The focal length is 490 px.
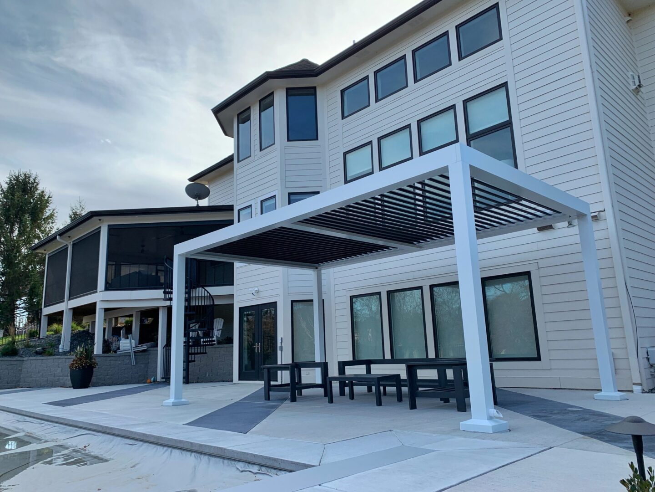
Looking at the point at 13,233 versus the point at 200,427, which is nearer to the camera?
the point at 200,427

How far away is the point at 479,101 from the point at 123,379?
1263 cm

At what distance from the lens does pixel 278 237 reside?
7.94 m

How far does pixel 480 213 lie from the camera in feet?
23.4

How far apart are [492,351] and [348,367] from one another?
3.96m

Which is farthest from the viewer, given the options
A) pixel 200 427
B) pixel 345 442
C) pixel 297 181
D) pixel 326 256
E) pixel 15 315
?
pixel 15 315

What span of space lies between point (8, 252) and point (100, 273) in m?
11.0

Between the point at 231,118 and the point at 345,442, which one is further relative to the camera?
the point at 231,118

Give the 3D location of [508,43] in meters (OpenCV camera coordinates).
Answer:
(3.51, -3.93, 9.45)

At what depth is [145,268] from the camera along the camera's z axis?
16.2 metres

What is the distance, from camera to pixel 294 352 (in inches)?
484

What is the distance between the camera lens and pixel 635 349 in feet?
23.7

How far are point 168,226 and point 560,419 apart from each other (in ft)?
44.8

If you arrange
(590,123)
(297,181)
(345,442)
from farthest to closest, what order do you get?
(297,181) > (590,123) > (345,442)

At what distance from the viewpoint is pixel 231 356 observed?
1430 cm

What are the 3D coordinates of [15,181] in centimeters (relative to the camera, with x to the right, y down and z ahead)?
(-1600, -327, 2491)

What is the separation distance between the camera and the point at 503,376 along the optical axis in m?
8.71

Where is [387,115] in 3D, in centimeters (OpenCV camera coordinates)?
(142, -307, 1146)

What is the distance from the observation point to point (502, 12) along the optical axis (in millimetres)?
9641

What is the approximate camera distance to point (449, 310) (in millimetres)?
9797

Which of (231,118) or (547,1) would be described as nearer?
(547,1)

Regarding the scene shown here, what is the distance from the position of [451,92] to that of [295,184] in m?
4.56

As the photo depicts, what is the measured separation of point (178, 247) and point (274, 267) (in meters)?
3.97
